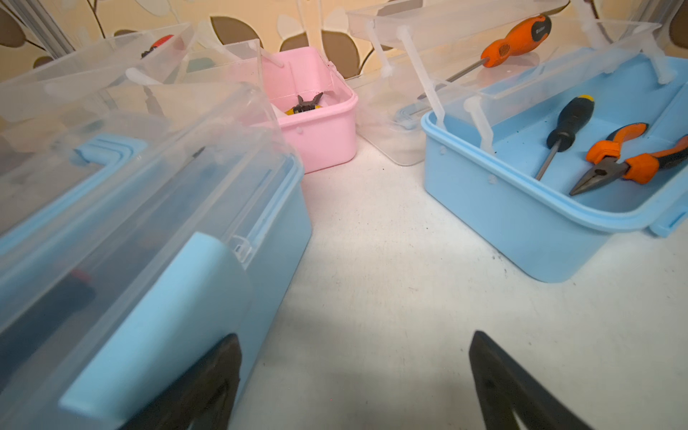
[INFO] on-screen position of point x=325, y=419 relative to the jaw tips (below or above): Below
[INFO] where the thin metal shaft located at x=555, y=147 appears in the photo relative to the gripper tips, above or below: Above
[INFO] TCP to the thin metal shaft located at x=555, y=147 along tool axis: 194 mm
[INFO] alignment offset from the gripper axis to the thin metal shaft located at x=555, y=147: Right by 218 mm; up by 32 mm
